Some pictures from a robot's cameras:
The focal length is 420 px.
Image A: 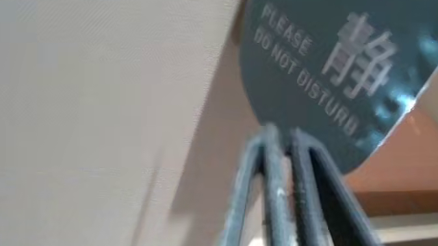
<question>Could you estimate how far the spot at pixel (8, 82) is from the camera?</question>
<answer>The spot at pixel (8, 82) sits about 23.0 cm away.</answer>
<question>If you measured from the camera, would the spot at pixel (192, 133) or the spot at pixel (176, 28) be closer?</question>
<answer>The spot at pixel (176, 28).</answer>
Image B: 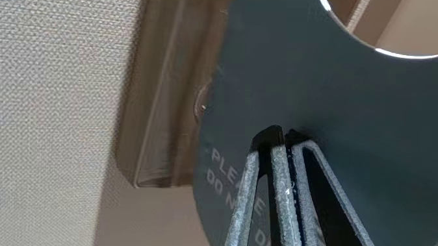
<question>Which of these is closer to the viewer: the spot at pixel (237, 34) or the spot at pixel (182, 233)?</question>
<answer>The spot at pixel (237, 34), I think.</answer>
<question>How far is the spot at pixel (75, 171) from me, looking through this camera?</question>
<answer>That's 20.2 cm.</answer>
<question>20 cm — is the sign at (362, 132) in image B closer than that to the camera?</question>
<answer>yes</answer>
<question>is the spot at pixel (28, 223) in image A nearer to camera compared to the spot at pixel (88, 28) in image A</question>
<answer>no</answer>
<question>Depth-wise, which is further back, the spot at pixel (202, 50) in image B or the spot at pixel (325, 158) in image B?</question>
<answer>The spot at pixel (202, 50) in image B is the more distant one.</answer>
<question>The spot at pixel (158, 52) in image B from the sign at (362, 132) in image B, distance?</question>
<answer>approx 8.5 cm</answer>
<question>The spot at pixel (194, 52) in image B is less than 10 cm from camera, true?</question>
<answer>no</answer>
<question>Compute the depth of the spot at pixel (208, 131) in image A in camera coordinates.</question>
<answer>It's about 29.8 cm away.</answer>
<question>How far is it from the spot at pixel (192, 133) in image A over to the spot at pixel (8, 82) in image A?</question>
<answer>Looks like 11.6 cm.</answer>
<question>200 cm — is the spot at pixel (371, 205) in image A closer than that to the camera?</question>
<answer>yes</answer>
